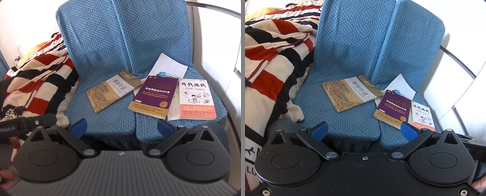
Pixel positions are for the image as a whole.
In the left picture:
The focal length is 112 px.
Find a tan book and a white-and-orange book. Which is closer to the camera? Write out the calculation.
Tan book: at (112, 92), depth ≈ 50.9 cm
White-and-orange book: at (195, 97), depth ≈ 34.4 cm
Comparison: 34.4 < 50.9
Answer: white-and-orange book
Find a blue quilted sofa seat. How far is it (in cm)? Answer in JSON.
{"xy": [105, 120], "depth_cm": 41.2}
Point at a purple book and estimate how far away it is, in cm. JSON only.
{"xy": [155, 96], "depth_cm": 40.6}
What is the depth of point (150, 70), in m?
0.558
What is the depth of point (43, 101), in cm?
41.6
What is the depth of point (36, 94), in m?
0.420
